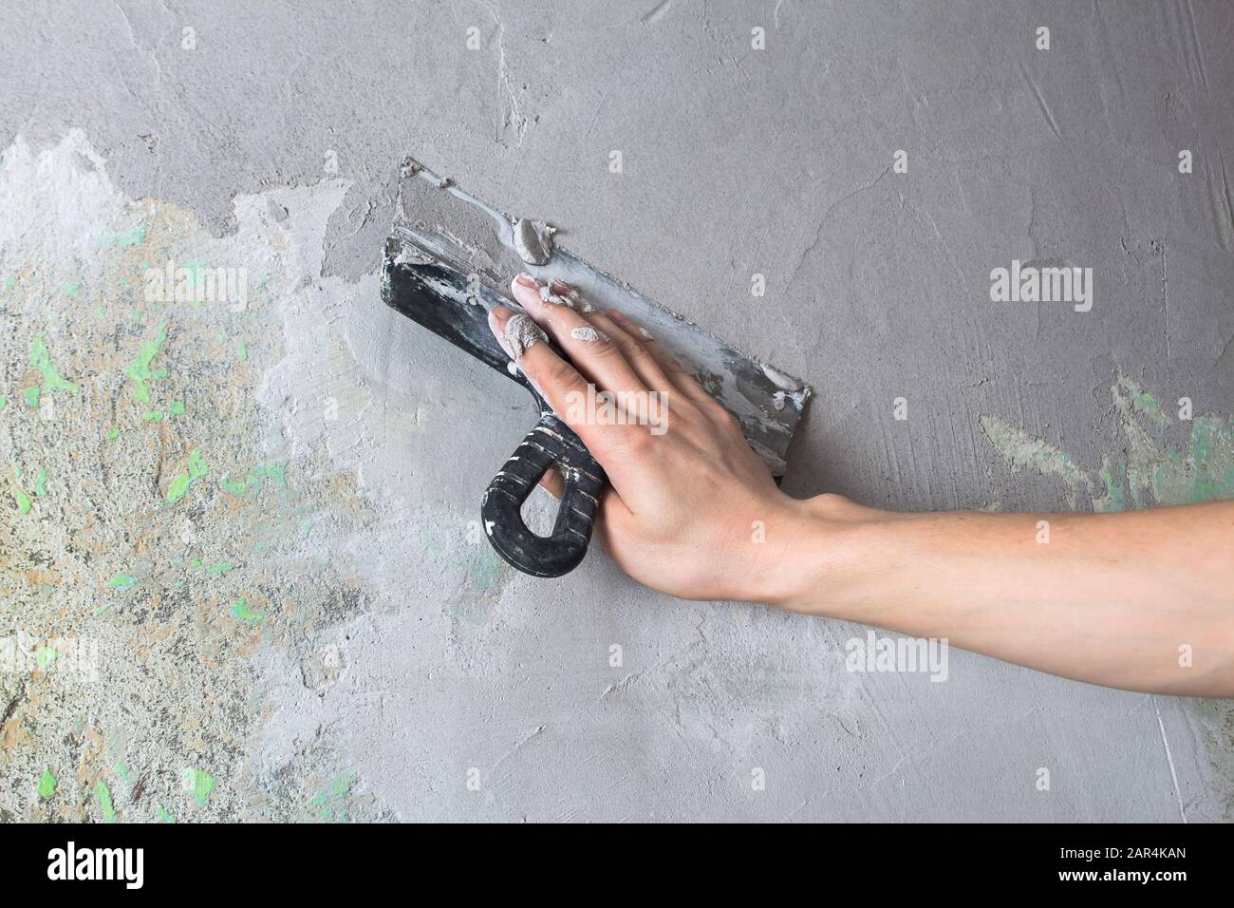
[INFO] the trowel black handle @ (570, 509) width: 4.9 cm
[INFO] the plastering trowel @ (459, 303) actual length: 21.9 cm
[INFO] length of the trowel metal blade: 22.6 cm
